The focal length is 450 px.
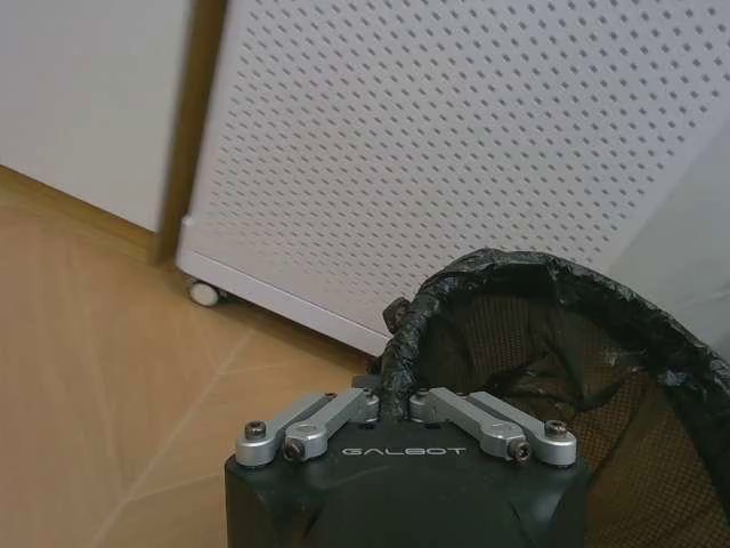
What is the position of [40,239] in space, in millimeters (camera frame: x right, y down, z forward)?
(-538, -69, 734)

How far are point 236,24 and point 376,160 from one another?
22.3cm

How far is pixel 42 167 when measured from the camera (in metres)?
0.70

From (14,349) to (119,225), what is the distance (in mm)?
289

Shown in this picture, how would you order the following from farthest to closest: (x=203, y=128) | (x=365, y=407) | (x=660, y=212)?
(x=203, y=128) > (x=660, y=212) > (x=365, y=407)

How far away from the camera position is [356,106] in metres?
0.53

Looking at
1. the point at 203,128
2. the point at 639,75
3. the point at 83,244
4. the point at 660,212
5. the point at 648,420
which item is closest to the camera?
the point at 648,420

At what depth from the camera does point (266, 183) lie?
0.60 meters

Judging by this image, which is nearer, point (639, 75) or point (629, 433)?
point (629, 433)

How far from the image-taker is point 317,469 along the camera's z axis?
14.2cm

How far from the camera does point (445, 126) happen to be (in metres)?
0.52

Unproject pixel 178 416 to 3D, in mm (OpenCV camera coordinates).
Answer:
(-241, 172, 572)

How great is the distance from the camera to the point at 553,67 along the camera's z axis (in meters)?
0.47

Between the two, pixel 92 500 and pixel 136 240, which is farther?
pixel 136 240

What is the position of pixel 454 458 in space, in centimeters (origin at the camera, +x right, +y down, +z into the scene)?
(2.8, 5.6, 14.2)

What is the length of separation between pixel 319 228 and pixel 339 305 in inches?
4.86

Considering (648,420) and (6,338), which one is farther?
(6,338)

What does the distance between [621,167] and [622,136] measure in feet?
0.11

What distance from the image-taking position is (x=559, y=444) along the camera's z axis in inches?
5.40

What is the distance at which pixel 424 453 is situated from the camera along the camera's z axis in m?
0.15

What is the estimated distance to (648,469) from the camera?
0.796 ft

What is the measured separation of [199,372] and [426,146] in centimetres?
43.6

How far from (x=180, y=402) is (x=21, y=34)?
540 millimetres
